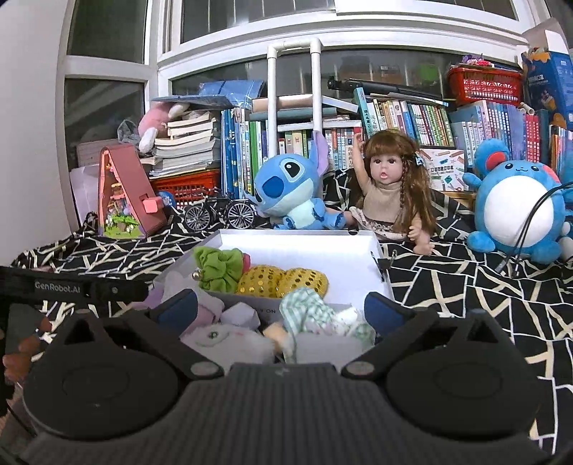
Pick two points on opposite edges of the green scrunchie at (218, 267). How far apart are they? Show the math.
Physical size ≈ 6.1 cm
Edges: (198, 268), (243, 271)
Size in the image = √((243 − 198)² + (271 − 268)²) = 45 px
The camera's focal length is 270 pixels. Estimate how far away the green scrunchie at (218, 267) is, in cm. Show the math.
Distance = focal length × physical size ÷ size in the image = 270 × 6.1 ÷ 45 = 36.6 cm
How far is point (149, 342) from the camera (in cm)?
7.0
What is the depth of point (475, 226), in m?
0.44
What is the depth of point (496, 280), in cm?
31.0
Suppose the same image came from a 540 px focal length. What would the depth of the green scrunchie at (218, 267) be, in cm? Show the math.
Distance = focal length × physical size ÷ size in the image = 540 × 6.1 ÷ 45 = 73.2 cm
